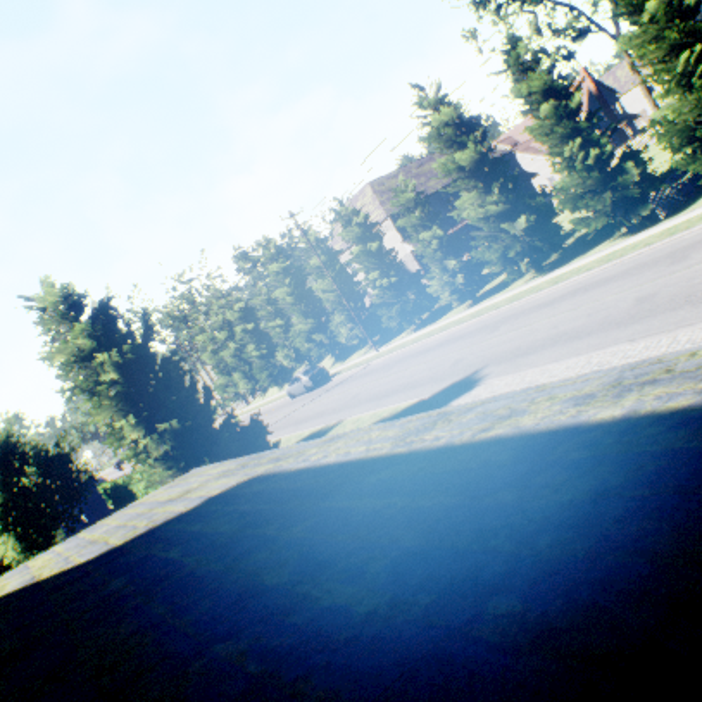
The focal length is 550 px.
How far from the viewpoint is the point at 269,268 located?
46.4 meters

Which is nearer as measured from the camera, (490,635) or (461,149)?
(490,635)

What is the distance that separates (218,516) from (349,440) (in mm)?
1804

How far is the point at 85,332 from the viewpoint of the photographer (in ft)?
58.1

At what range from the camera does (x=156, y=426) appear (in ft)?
61.4

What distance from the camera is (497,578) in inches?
68.2

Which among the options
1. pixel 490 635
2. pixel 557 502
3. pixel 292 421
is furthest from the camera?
pixel 292 421

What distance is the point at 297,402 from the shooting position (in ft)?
133

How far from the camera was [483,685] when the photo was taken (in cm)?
129

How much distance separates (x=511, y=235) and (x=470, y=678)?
30.0 m

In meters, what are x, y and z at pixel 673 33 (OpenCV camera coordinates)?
(11.85, -11.66, 19.11)

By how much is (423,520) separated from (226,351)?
199 feet

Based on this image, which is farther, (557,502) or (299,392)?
(299,392)

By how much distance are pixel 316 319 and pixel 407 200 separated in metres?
16.4

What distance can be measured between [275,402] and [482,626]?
48960 mm

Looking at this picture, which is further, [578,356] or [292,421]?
[292,421]

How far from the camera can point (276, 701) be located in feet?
5.26

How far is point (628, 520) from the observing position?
173 centimetres

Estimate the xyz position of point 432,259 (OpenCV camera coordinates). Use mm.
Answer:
(4968, -5692, 33432)

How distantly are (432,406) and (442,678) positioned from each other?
55.0 ft

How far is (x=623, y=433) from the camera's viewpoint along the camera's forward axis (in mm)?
2532

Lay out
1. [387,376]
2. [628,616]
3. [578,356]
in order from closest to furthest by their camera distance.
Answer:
1. [628,616]
2. [578,356]
3. [387,376]

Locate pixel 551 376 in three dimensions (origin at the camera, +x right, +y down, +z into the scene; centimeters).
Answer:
(502, 59, 1406)
